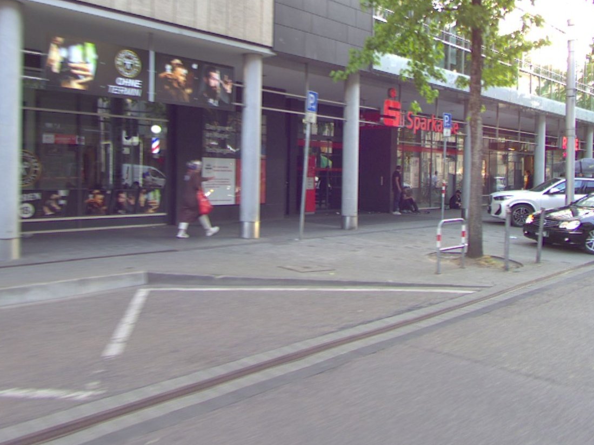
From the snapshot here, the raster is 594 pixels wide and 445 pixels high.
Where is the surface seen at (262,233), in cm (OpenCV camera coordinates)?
(-80, 24, 1213)

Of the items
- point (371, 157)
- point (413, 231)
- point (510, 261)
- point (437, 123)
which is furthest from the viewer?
point (371, 157)

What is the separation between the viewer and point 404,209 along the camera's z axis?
21038mm

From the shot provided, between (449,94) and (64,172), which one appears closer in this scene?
(64,172)

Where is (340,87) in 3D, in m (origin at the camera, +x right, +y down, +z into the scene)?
(1.32, -3.96, 16.25)

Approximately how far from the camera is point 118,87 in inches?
356

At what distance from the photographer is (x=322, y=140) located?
19623 mm

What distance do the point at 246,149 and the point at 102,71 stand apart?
3567 millimetres

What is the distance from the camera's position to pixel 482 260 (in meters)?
10.3

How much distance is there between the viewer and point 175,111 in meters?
13.4

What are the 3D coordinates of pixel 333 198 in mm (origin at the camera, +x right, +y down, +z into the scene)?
(1465, -974, 22569)

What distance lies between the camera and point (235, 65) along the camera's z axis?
12.8m

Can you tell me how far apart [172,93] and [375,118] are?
931 cm

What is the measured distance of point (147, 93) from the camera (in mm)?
9440

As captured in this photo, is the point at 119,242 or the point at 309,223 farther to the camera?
the point at 309,223

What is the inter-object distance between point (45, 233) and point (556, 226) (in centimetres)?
1118

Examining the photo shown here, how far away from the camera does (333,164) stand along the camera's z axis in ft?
73.5

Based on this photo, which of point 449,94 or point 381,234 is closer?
point 381,234

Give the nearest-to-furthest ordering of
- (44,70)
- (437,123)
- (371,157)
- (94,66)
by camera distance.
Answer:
(44,70) → (94,66) → (437,123) → (371,157)

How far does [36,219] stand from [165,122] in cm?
397

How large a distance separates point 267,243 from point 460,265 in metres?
3.60

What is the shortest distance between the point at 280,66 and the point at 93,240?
603cm

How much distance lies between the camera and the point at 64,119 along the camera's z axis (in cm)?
1561
